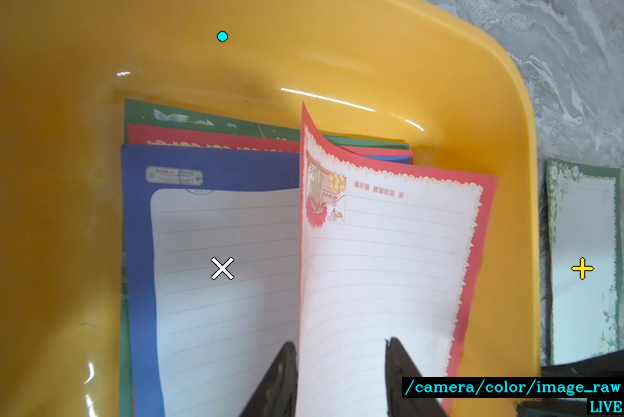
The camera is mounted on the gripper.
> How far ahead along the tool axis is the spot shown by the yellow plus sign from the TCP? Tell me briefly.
Around 17.4 cm forward.
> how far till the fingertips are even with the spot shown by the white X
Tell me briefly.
Approx. 4.3 cm.
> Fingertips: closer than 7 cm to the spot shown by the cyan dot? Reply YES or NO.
NO
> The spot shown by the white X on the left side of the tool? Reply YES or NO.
YES
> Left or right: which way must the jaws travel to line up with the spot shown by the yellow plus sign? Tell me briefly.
Should be right.
